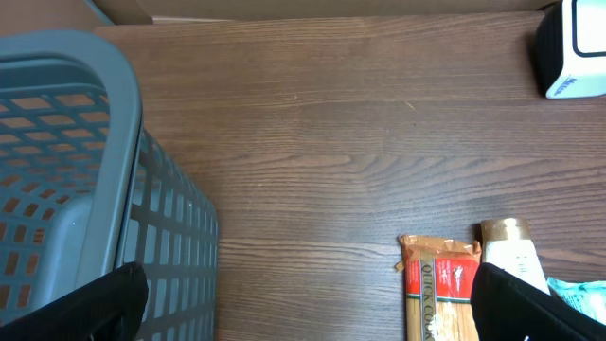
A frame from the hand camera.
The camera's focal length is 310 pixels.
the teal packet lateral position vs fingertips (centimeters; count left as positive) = -31
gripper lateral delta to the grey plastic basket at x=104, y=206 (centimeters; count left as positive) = 10
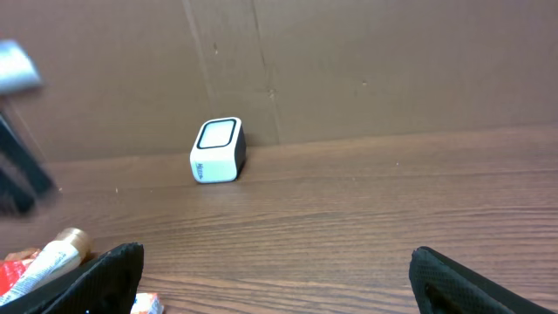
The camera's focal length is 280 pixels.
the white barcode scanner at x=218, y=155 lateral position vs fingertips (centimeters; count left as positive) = 11
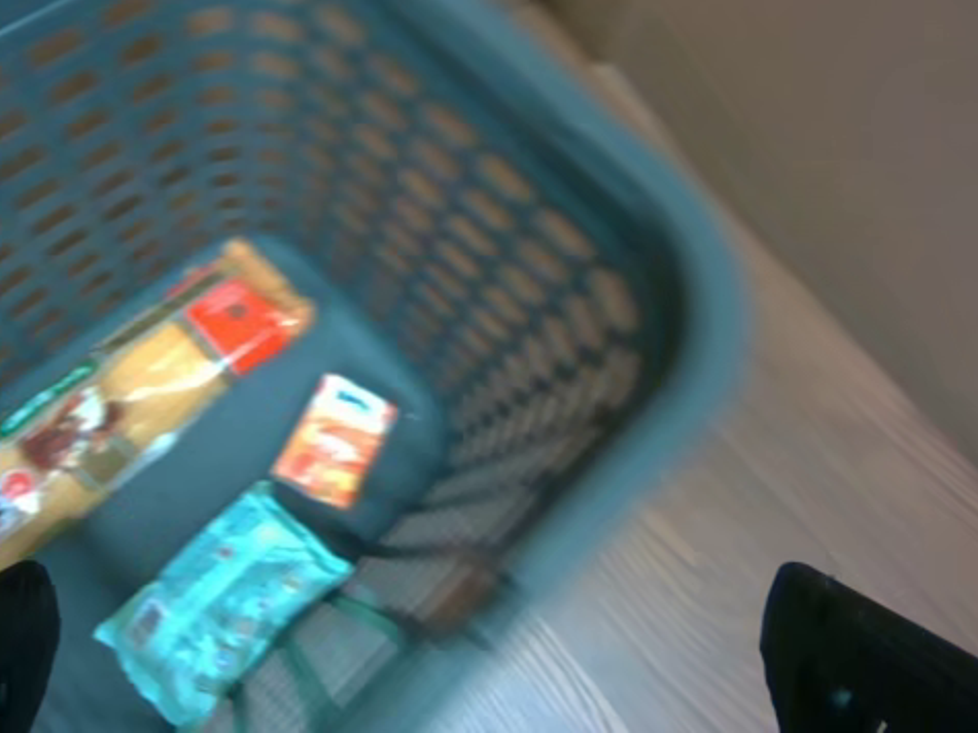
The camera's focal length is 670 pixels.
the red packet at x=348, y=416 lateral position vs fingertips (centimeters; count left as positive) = 3
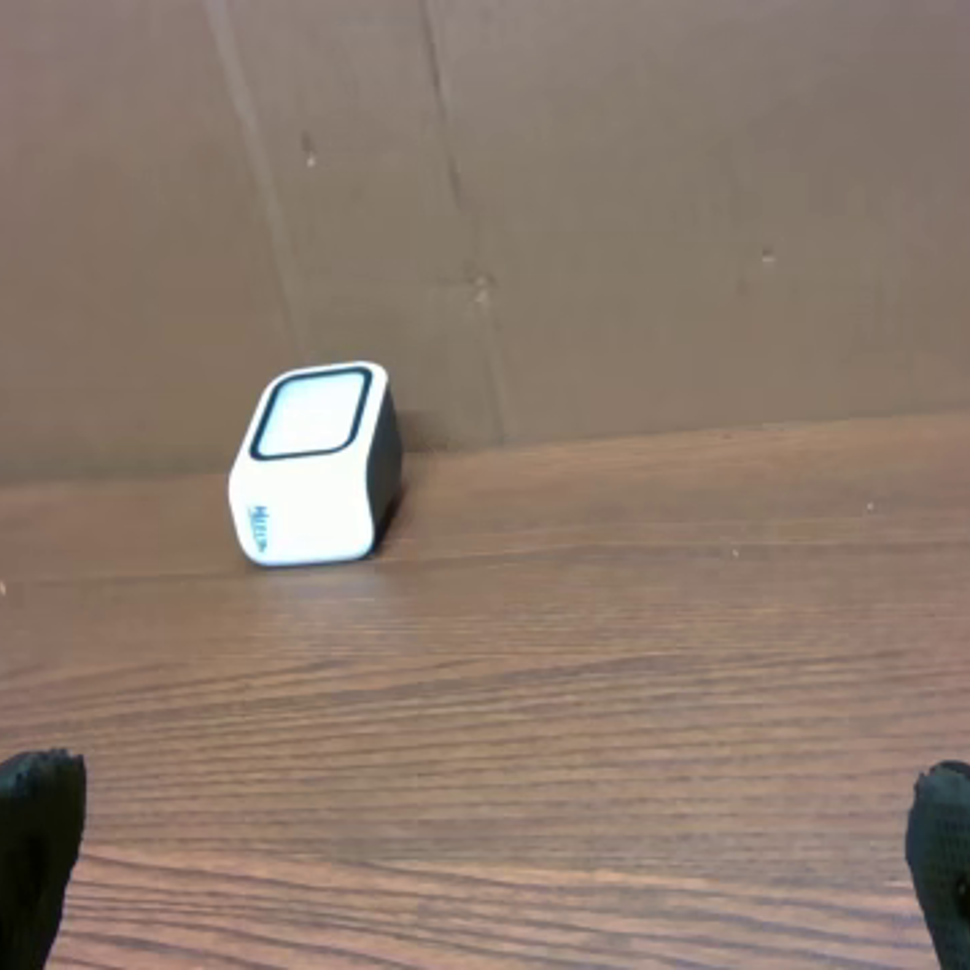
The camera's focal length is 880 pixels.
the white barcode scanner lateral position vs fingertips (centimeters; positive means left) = 11
